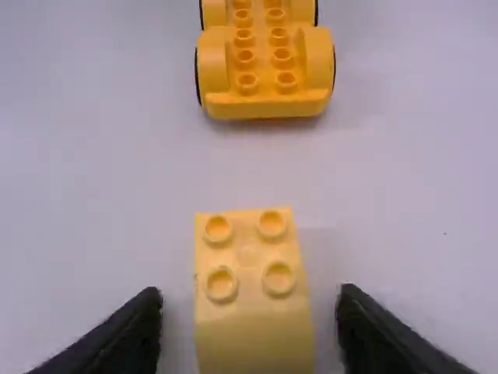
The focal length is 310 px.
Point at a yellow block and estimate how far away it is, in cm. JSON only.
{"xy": [253, 319], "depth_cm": 7.7}
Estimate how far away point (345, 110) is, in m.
0.150
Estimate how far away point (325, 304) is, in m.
0.103
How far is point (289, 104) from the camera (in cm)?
12.5
